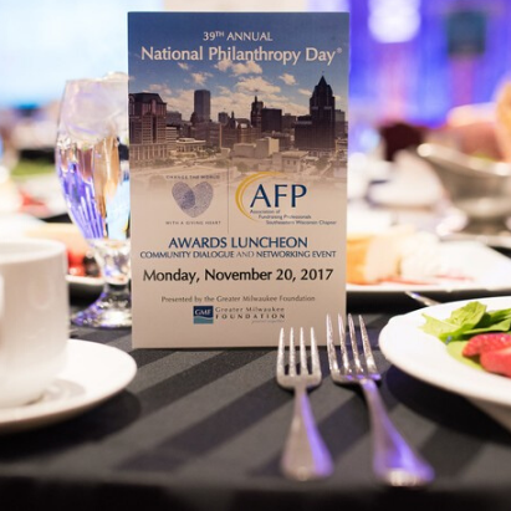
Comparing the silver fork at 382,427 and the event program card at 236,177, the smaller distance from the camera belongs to the silver fork.
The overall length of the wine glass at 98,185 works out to 18 cm.
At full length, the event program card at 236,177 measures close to 22 cm.
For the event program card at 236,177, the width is 14 cm.
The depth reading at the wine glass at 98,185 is 77 cm.
